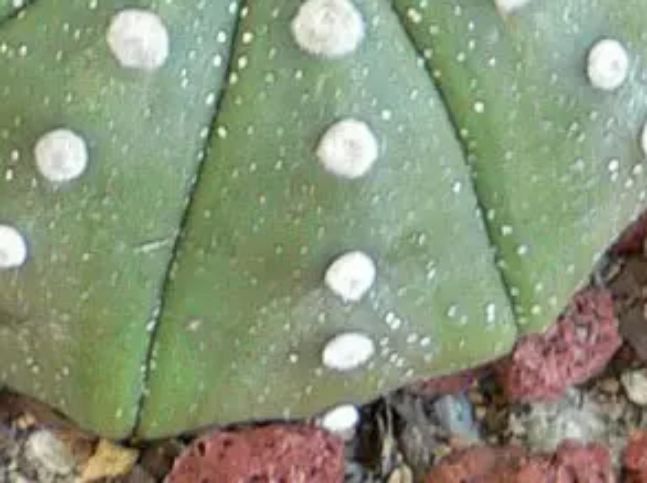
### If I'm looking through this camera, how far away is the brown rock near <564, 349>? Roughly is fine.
about 25 centimeters

